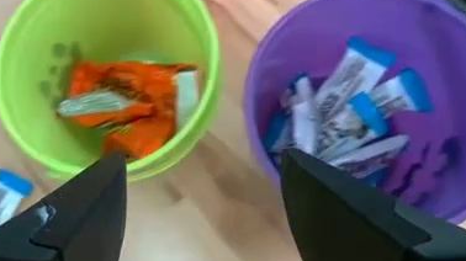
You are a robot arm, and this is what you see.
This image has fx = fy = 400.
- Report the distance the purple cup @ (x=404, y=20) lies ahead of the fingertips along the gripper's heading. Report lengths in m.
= 0.161
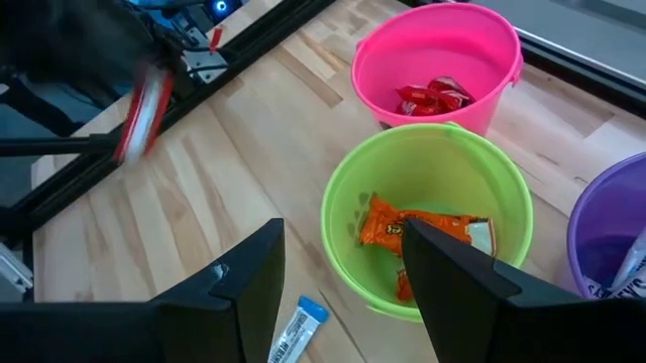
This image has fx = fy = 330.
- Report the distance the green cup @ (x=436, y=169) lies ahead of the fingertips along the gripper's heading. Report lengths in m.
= 0.189
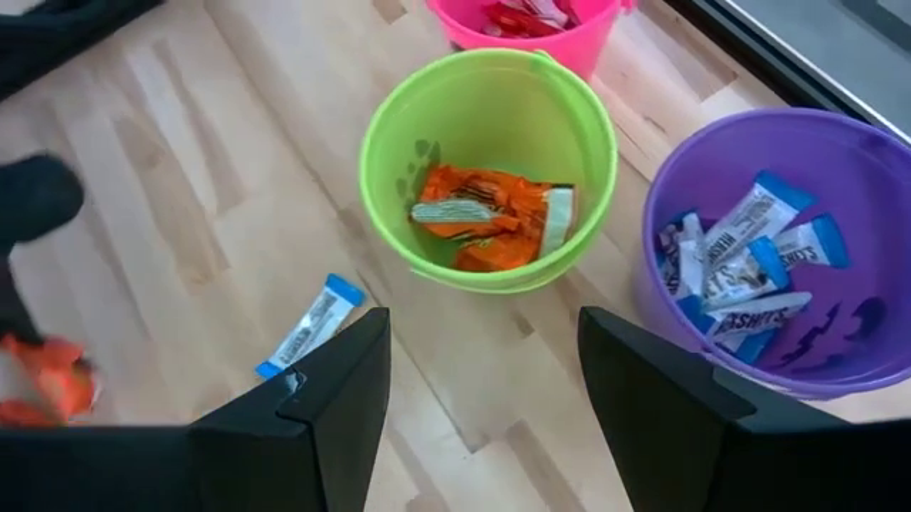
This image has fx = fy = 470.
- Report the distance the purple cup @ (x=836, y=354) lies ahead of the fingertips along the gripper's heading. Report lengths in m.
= 0.120
